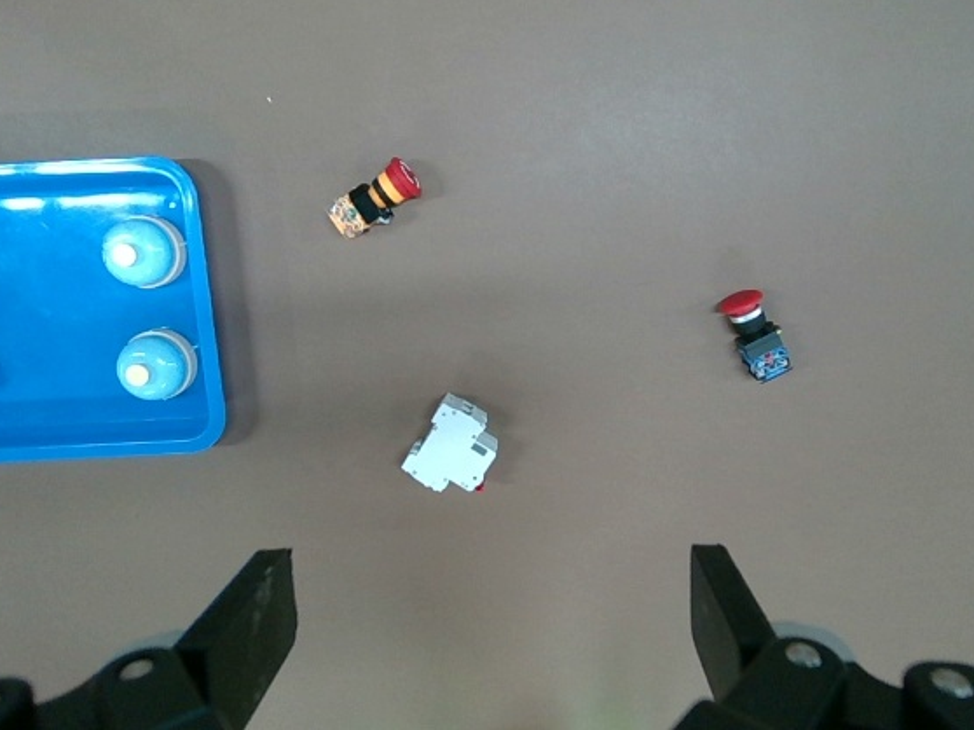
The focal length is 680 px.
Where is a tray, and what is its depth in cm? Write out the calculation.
Pixel: (56, 318)
Edge pixels: (85, 162), (100, 456)
Apparent span = sqrt((100 - 85)**2 + (456 - 162)**2) = 294 px
Actual span ~ 26.2 cm
Distance from the camera = focal length * actual span / apparent span = 680 * 26.2 / 294 = 60.6 cm
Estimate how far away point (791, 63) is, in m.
0.579
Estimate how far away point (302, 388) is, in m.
0.631
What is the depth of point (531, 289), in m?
0.615
